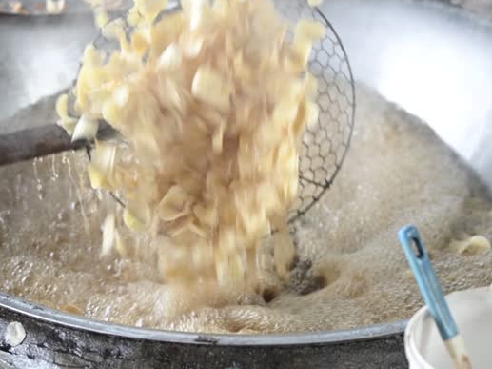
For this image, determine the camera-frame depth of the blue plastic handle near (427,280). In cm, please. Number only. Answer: 115.6
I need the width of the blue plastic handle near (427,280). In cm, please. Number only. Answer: 1.9
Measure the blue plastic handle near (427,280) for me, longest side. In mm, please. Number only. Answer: 120
